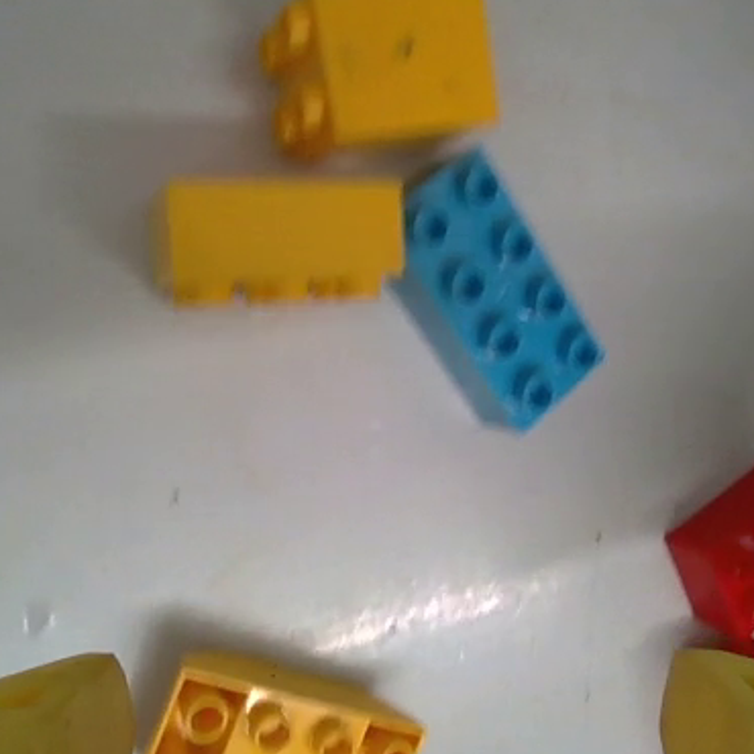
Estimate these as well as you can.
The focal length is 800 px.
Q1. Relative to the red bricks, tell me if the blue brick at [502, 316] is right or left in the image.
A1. Left

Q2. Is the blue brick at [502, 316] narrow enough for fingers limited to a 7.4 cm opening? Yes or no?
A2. Yes

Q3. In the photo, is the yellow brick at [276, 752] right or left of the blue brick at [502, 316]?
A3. Left

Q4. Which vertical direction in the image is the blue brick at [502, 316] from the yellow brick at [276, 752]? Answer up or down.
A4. Up

